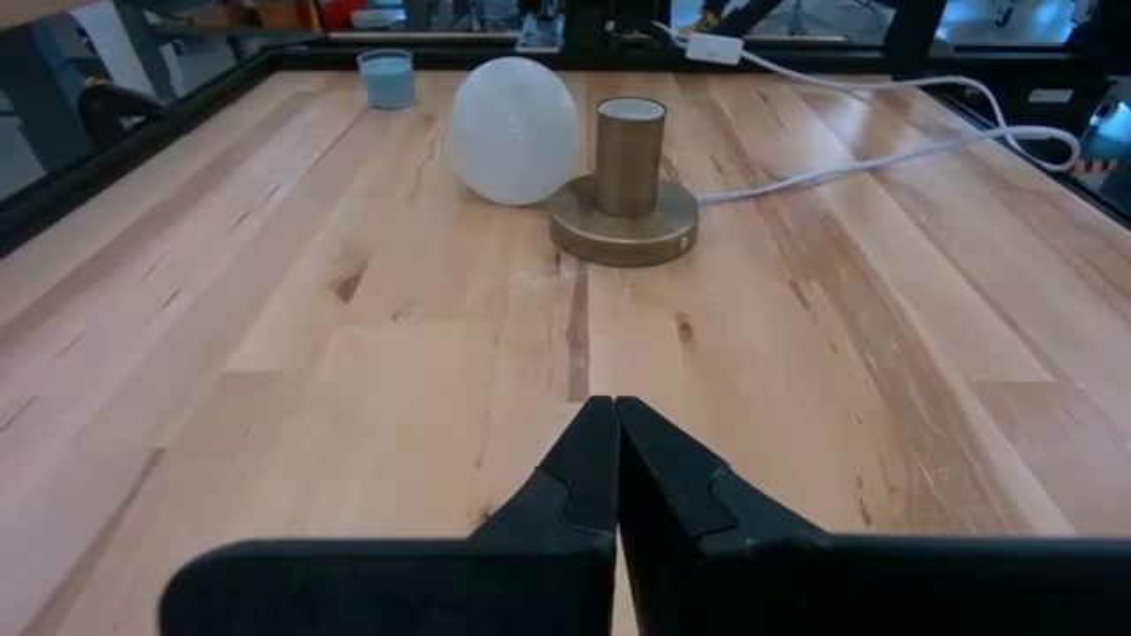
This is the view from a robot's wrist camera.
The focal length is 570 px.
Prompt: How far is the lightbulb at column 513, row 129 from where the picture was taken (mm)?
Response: Approximately 378 mm.

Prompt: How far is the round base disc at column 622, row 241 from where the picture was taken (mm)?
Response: Approximately 339 mm.

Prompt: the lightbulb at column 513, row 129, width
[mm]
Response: Roughly 87 mm.

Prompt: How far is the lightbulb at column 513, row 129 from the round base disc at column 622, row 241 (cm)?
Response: Around 11.2 cm.

